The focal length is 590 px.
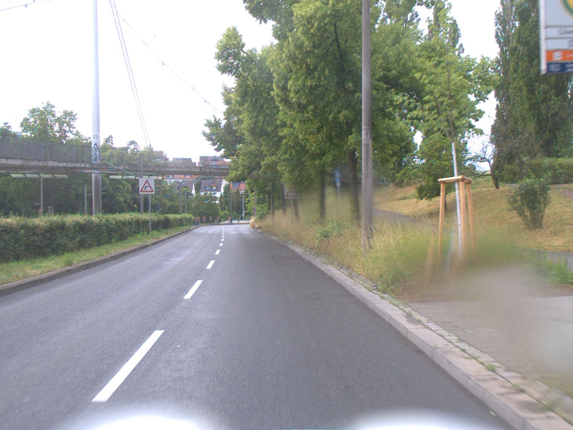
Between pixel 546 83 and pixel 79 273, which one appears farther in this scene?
pixel 546 83

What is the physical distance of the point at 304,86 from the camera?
17.5 m

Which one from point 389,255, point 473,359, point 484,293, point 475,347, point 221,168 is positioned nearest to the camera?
point 473,359

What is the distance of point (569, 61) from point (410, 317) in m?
4.22

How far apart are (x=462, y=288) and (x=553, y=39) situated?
19.7 ft

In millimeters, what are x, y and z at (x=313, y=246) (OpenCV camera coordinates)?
(1032, 1162, 22524)

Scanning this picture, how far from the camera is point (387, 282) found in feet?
36.1

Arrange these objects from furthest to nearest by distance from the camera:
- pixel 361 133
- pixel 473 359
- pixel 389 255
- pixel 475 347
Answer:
pixel 361 133, pixel 389 255, pixel 475 347, pixel 473 359

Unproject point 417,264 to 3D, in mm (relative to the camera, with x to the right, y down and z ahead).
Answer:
(2886, 1046, 12970)

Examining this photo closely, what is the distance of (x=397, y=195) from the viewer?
52.5 metres

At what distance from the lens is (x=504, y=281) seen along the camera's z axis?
10580mm

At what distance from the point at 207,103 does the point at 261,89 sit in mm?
24488

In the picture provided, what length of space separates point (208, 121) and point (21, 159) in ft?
47.9

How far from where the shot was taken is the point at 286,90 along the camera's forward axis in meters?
19.6

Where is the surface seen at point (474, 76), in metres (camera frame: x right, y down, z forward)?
(3.64, -2.55, 11.33)

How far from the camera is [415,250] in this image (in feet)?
45.2

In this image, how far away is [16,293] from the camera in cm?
1089

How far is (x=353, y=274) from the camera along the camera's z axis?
44.5ft

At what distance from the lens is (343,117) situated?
57.4 ft

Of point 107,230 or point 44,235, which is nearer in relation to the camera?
point 44,235

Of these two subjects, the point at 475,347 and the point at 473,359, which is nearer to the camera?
the point at 473,359

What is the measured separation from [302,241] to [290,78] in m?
8.70

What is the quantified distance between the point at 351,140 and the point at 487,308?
32.7 ft
